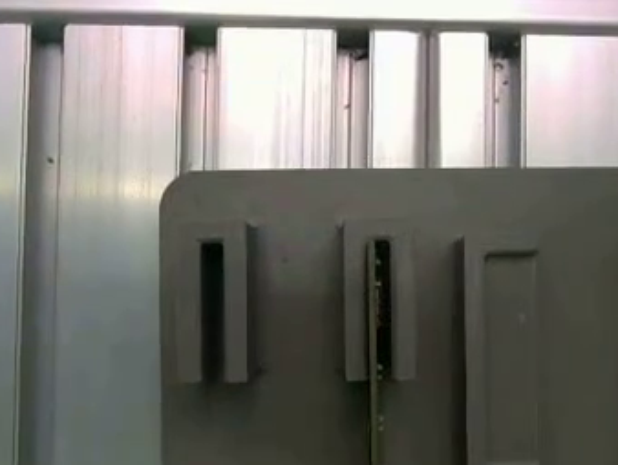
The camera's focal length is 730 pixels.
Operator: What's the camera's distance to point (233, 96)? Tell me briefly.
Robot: I'd say 19.1 cm.
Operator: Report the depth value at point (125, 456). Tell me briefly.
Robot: Looks like 18.3 cm.
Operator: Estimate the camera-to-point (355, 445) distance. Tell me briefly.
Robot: Looks like 17.4 cm.
